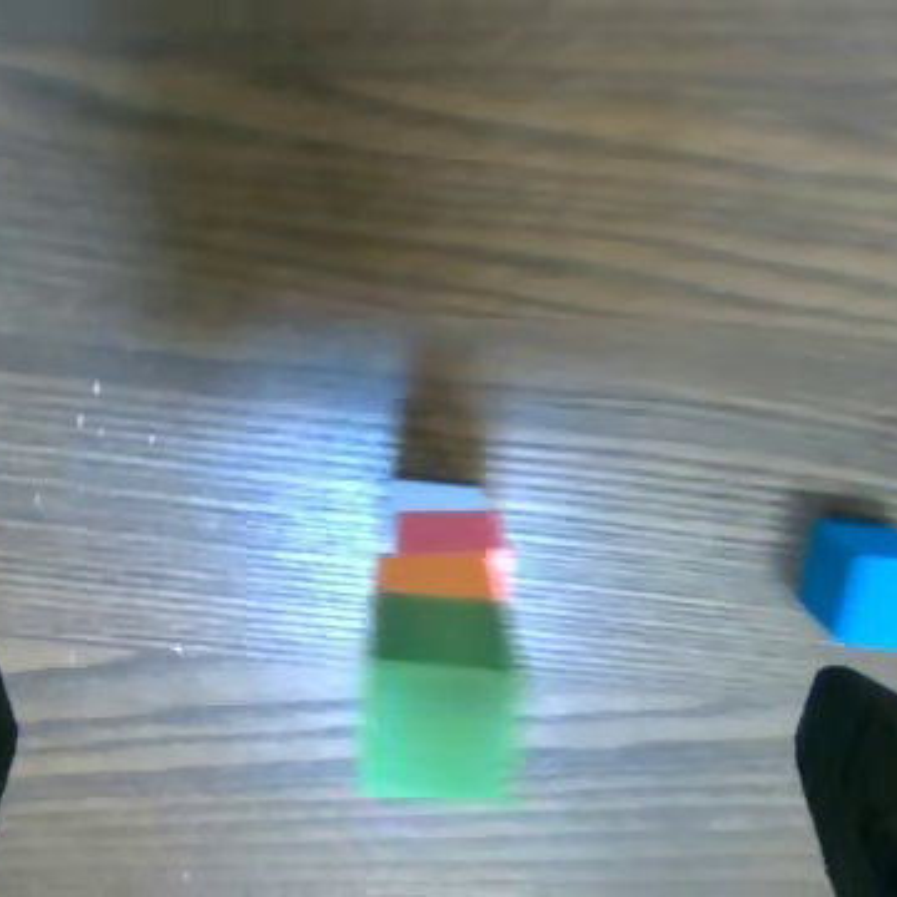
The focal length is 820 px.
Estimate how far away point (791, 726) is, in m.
0.251
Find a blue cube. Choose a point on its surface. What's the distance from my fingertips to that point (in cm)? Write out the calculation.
Where the fingertips would meet: pixel (405, 708), depth ~ 9.9 cm
Blue cube: pixel (885, 586), depth ~ 21.1 cm
Forward = object depth - fingertip depth = 21.1 - 9.9 = 11.2 cm
Right of the fingertips ~ 12.6 cm
Down from the fingertips ~ 0.3 cm
Distance = sqrt(forward**2 + right**2 + down**2) = sqrt(11.2**2 + 12.6**2 + 0.3**2) = 16.9 cm
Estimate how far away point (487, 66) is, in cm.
20.7
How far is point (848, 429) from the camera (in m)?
0.227
